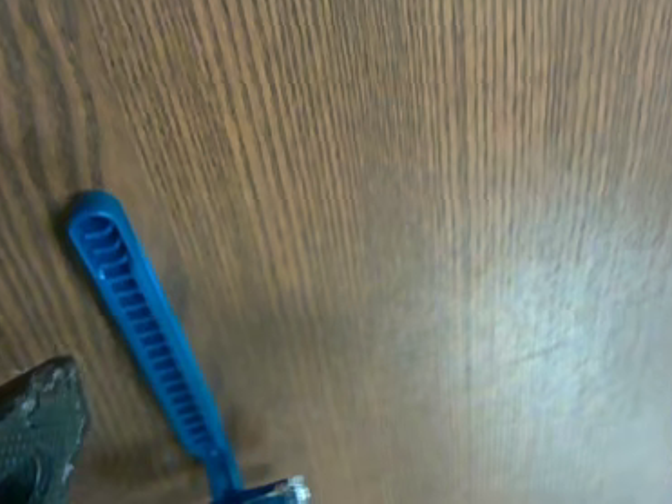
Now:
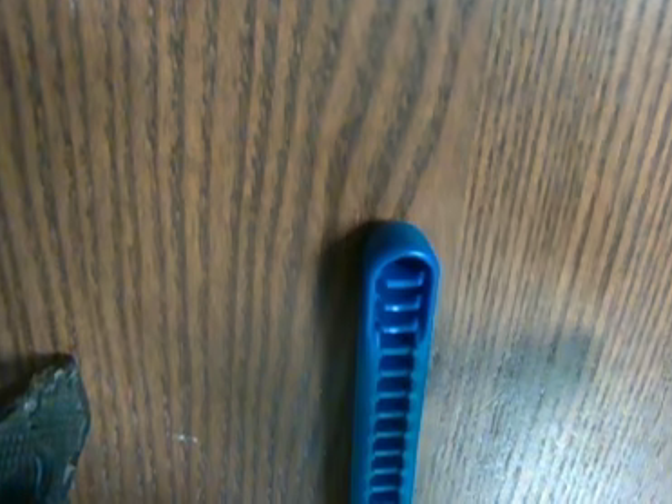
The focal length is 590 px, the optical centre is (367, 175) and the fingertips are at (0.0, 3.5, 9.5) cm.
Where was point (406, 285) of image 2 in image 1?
[99, 235]
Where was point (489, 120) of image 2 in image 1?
[130, 106]
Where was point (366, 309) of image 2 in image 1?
[81, 254]
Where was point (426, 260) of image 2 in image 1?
[108, 216]
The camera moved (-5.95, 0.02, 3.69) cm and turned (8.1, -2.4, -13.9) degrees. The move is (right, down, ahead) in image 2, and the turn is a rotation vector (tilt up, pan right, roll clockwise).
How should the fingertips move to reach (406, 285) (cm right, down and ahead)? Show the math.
Same point in image 1: (99, 235)
Lens distortion: small
Without the rotation = (99, 235) rotated by (-8.1, 2.4, 13.9) degrees = (107, 254)
Disparity in x = 107 - 406 = -299 px
Pixels from centre = 107 - 367 = -260 px
Depth = (focal length × move right - pixels from centre × move ahead) / disparity = (590 × (-5.95) - (-260) × 3.69) / (-299) = (-3510.5 - (-959.4)) / (-299) = -2551.1 / (-299) = 8.5 cm
Right of the camera = (x - centre x) × depth / focal length = (406 - 367) × 8.5 / 590 = 0.6 cm
Down from the camera = (y - centre y) × depth / focal length = (285 - 175) × 8.5 / 590 = 1.6 cm
Offset = (right, down, depth) - fingertips = (0.6, 1.6, 8.5) - (0.0, 3.5, 9.5) = (0.6, -1.9, -1.0) cm
Between the fingers? no
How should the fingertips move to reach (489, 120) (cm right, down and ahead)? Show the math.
Same point in image 1: (130, 106)
Lens distortion: small
Without the rotation = (130, 106) rotated by (-8.1, 2.4, 13.9) degrees = (174, 139)
Disparity in x = 174 - 489 = -315 px
Pixels from centre = 174 - 367 = -193 px
Depth = (focal length × move right - pixels from centre × move ahead) / disparity = (590 × (-5.95) - (-193) × 3.69) / (-315) = (-3510.5 - (-712.17)) / (-315) = -2798.33 / (-315) = 8.9 cm
Right of the camera = (x - centre x) × depth / focal length = (489 - 367) × 8.9 / 590 = 1.8 cm
Down from the camera = (y - centre y) × depth / focal length = (120 - 175) × 8.9 / 590 = -0.8 cm
Offset = (right, down, depth) - fingertips = (1.8, -0.8, 8.9) - (0.0, 3.5, 9.5) = (1.8, -4.3, -0.6) cm
Between the fingers? no
